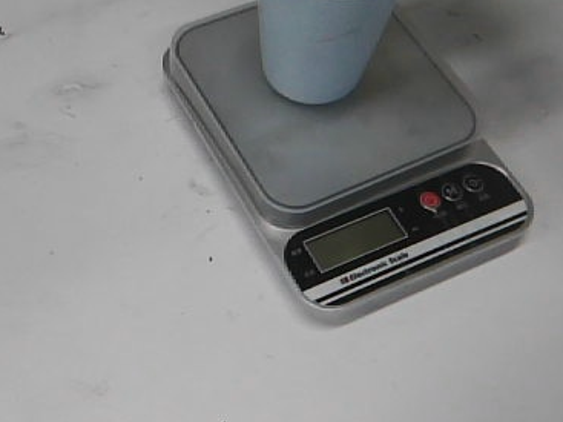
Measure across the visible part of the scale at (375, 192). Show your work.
Real size ≈ 14.4 cm
Edge pixels: (242, 201), (449, 75)
Apparent size = √((449 − 242)² + (201 − 75)²) = 242 px
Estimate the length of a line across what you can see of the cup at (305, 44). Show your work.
Real size ≈ 5.9 cm
Edge pixels: (261, 44), (376, 44)
Apparent size = 376 − 261 = 115 px
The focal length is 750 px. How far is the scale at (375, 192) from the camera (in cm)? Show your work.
Depth = focal length × real size / apparent size = 750 × 14.4 / 242 = 44.6 cm
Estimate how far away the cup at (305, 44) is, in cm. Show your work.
Depth = focal length × real size / apparent size = 750 × 5.9 / 115 = 38.5 cm
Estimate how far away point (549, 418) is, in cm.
38.1
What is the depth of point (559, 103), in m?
0.478
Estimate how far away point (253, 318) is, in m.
0.400
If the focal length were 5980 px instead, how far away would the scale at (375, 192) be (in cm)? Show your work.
Depth = focal length × real size / apparent size = 5980 × 14.4 / 242 = 355.8 cm
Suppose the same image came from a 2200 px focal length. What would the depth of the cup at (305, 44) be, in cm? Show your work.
Depth = focal length × real size / apparent size = 2200 × 5.9 / 115 = 112.9 cm
